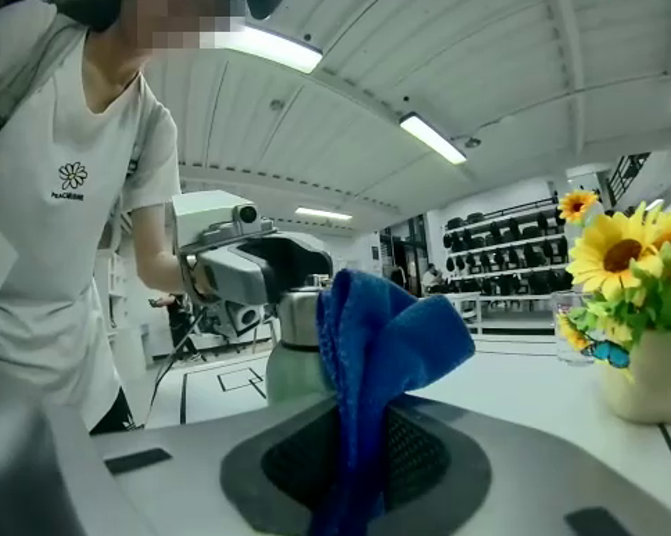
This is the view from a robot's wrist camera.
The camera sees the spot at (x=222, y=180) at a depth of 2.88 meters.
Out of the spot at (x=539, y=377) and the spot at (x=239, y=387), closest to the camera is the spot at (x=539, y=377).
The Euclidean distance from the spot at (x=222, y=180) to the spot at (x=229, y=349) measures 3.17 meters.
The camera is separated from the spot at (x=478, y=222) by 2.88 meters.
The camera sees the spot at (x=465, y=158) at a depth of 2.23 meters.
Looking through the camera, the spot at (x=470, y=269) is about 3.03 meters away.
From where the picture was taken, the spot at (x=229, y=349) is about 3.97 meters away.
